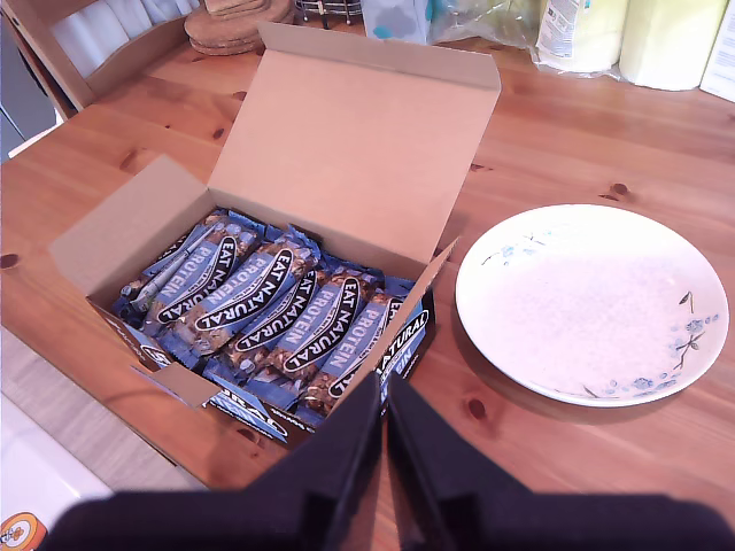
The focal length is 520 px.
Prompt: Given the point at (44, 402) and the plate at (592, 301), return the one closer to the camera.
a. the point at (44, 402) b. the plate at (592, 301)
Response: b. the plate at (592, 301)

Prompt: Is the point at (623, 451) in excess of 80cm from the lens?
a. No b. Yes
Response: a. No

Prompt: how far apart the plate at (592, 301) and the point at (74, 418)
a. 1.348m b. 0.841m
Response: a. 1.348m

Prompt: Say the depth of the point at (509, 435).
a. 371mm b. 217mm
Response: a. 371mm

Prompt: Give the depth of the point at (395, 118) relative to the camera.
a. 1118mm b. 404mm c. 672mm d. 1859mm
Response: b. 404mm

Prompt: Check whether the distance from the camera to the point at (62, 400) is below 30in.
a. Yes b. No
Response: b. No

